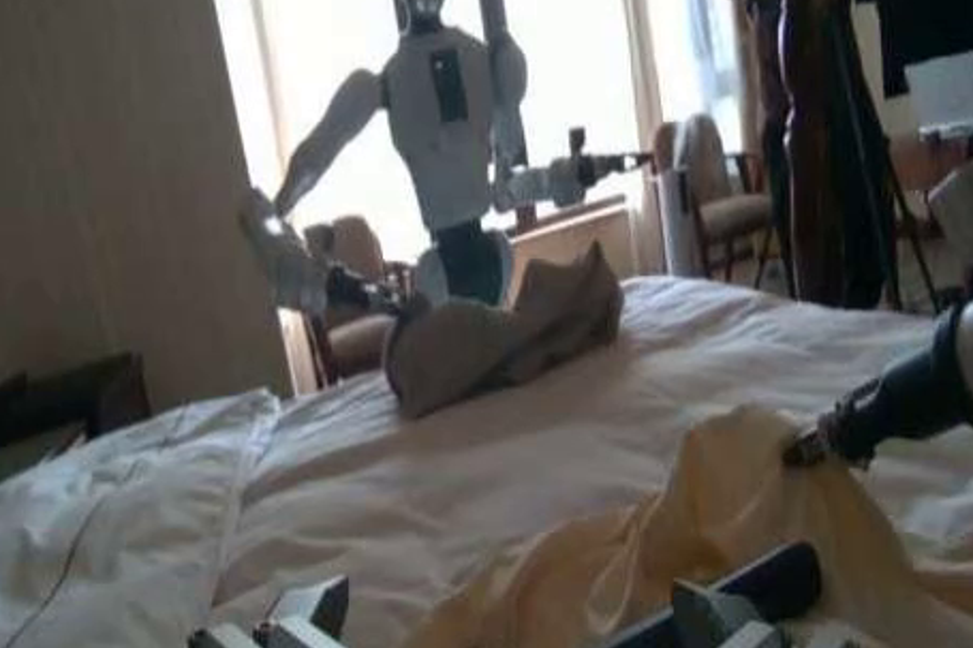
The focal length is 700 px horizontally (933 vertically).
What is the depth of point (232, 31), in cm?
360.1
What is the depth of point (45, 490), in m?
1.077
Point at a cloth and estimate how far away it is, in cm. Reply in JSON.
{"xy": [465, 349], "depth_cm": 127.8}
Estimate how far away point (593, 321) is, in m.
1.363
